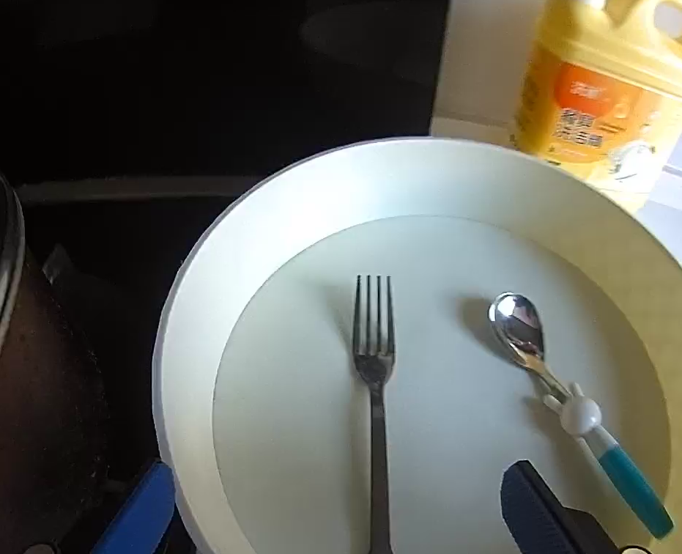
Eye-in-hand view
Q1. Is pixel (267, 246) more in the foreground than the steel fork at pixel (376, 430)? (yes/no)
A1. No

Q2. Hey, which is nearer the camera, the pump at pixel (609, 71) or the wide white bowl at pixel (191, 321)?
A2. The wide white bowl

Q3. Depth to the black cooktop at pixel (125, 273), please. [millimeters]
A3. Approx. 294 mm

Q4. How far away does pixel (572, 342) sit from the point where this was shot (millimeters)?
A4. Approx. 241 mm

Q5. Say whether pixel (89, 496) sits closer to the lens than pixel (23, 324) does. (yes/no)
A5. No

